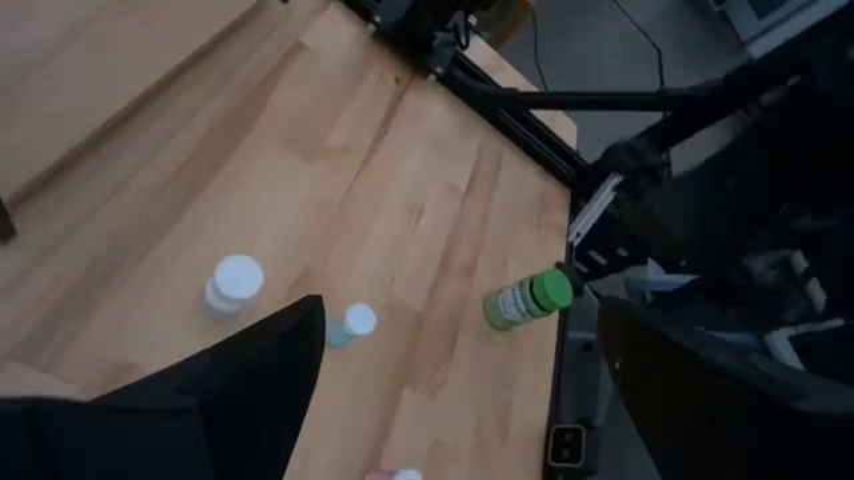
Imagine walking toward the camera from a point far beyond both objects along its line of sight. Which would you reach first, the white bottle at pixel (232, 287) or the green bottle at pixel (538, 295)?
Answer: The green bottle.
A person faces the camera. To push the green bottle at pixel (538, 295) toward the white cap at pixel (360, 319), which way should they slide it, their left or right?
Answer: Right.
Would the camera flash's light be stronger by the time it reached the white bottle at pixel (232, 287) than at the green bottle at pixel (538, 295)?
Answer: Yes.
Does dragging the white bottle at pixel (232, 287) rightward take it away from the middle of the image?
Answer: No.
Which side of the green bottle at pixel (538, 295), left or right in the camera view, faces away from the white cap at pixel (360, 319)?
Answer: Right.
